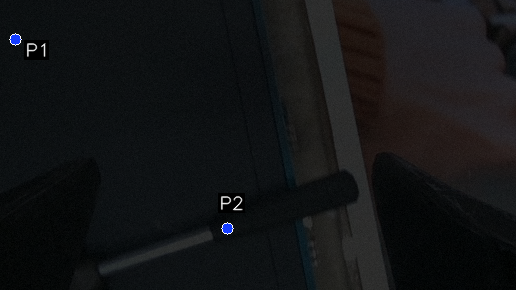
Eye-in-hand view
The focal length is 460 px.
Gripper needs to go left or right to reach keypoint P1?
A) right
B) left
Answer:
B
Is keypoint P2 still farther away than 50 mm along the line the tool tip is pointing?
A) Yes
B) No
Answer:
B
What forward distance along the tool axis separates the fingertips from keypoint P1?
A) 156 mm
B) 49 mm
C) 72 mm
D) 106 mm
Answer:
D
